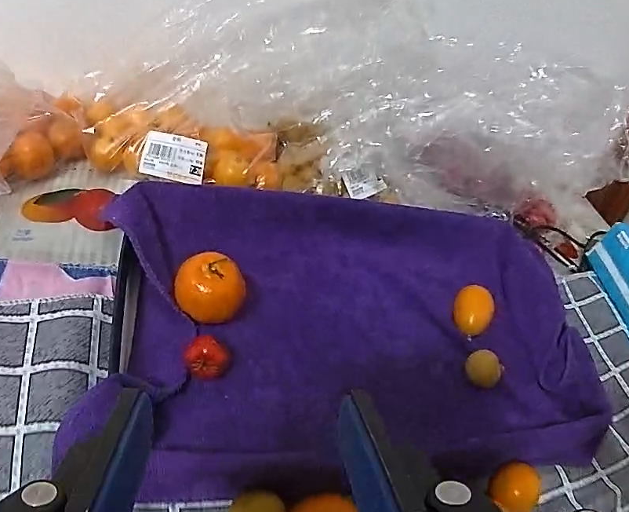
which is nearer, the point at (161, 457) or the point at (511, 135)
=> It looks like the point at (161, 457) is nearer.
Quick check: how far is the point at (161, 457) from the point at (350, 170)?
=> Approximately 0.274m.
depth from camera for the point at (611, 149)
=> Estimated at 0.477m.
